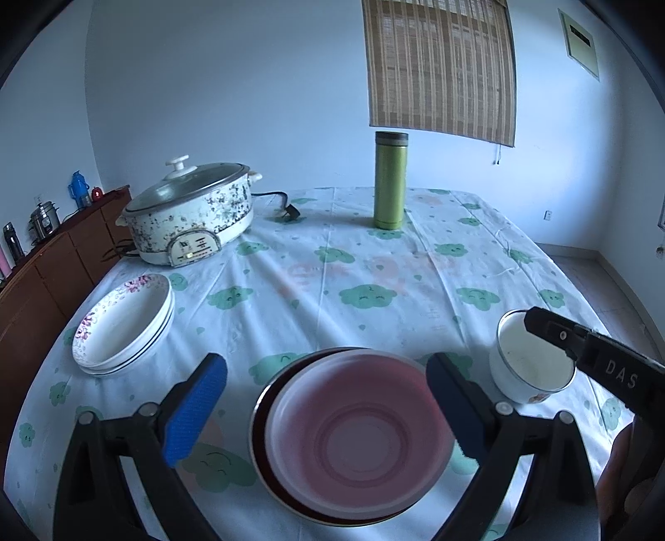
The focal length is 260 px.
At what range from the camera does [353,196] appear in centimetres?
63.1

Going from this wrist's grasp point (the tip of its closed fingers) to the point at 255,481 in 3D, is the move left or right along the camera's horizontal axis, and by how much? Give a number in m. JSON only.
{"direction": "left", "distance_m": 0.055}

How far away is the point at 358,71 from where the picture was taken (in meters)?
1.224

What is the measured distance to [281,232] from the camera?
0.476m

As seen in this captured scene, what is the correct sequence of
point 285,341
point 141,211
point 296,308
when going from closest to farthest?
point 285,341 < point 296,308 < point 141,211

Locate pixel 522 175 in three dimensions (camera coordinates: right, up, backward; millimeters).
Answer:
(1617, 899, -1477)

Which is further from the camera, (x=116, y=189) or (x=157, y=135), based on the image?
(x=116, y=189)

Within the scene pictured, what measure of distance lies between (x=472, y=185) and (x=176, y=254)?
1.997 metres

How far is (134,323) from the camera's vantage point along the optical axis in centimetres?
28.3

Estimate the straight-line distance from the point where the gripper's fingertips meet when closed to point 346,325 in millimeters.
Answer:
160

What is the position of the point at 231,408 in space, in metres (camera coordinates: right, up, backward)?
(-0.088, -0.116, -0.207)

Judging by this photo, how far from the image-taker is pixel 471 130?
137.6 centimetres

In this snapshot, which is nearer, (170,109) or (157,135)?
(170,109)

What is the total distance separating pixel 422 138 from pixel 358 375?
183.4cm

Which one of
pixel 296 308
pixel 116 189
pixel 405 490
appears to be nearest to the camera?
pixel 405 490

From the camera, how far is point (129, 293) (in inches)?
12.01

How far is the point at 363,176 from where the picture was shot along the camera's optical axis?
169.2cm

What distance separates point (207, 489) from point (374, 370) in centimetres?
17.3

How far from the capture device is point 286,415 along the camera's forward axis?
6.01 inches

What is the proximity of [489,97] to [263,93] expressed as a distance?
163.1cm

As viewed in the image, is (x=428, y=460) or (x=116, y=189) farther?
(x=116, y=189)

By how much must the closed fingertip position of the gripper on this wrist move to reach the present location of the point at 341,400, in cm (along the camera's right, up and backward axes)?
(1.2, -5.6, -5.4)

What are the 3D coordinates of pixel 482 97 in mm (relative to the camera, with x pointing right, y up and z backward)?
(1137, 1359, -1194)

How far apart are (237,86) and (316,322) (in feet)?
6.017

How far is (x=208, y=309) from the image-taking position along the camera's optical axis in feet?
1.037

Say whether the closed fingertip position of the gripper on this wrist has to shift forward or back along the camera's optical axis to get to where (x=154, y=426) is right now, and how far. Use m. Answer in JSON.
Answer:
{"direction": "back", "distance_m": 0.072}

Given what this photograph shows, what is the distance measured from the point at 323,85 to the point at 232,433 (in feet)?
5.993
